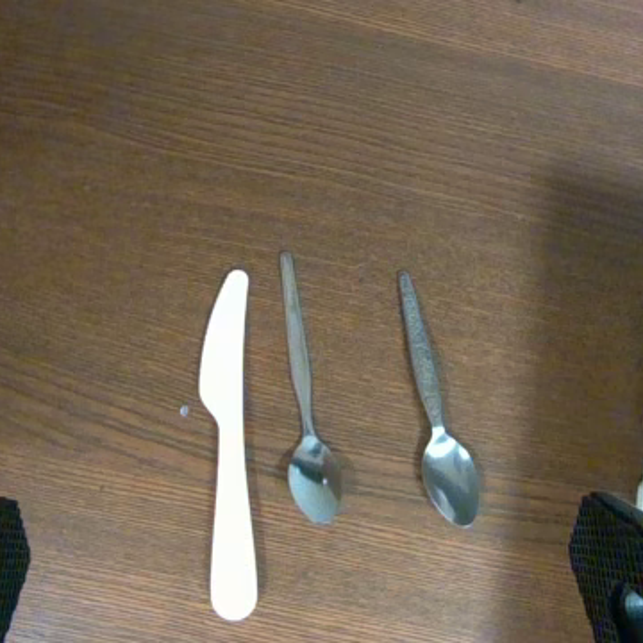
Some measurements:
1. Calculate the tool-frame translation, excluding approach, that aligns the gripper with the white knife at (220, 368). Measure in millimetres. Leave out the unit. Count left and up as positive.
43, -83
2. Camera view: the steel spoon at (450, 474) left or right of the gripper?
right
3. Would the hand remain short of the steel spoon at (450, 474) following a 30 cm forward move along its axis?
no
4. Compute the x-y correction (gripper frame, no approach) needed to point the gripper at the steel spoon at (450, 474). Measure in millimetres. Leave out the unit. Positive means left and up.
-76, -128
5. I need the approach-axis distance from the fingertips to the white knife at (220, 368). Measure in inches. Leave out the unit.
7.6
